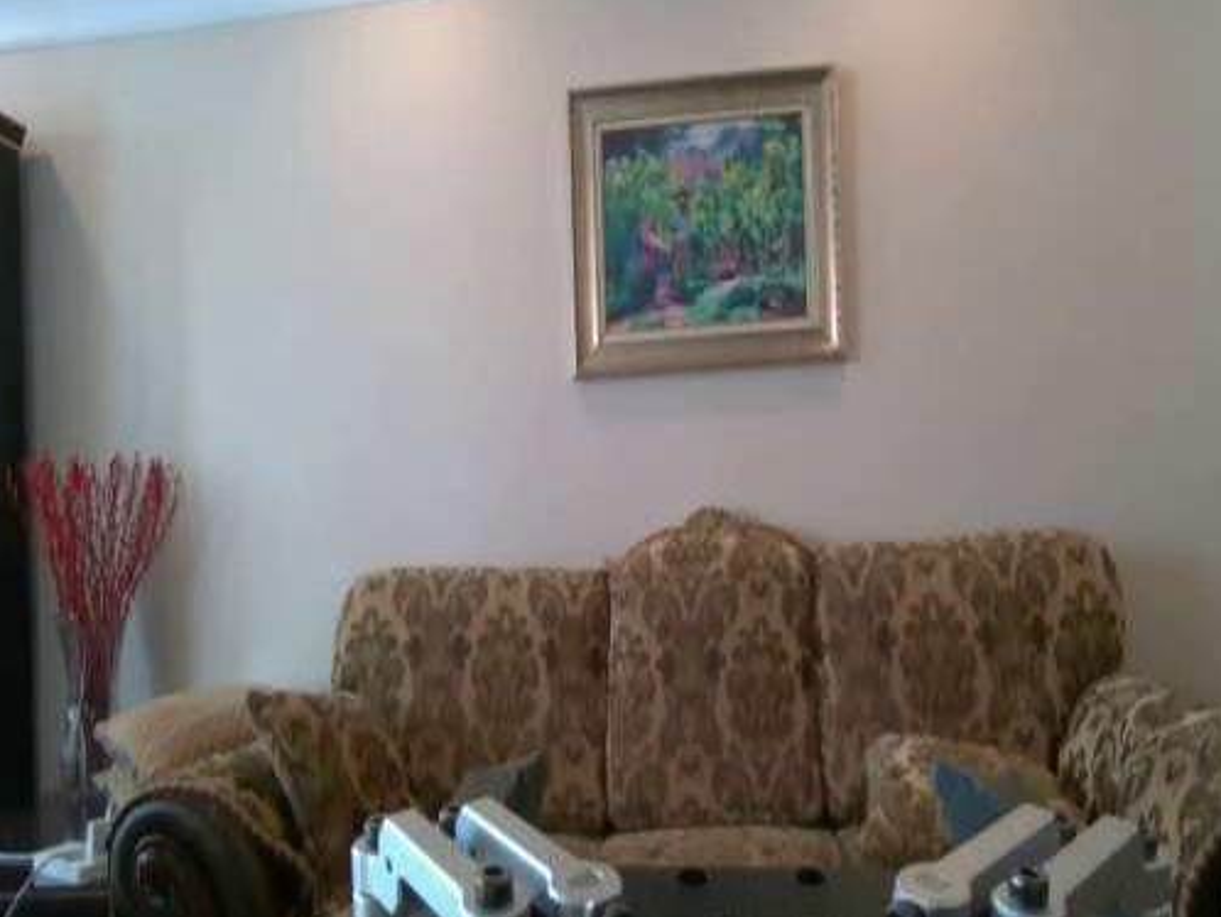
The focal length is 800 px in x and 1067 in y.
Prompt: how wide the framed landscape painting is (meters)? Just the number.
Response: 0.78

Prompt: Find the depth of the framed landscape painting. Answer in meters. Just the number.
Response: 2.33

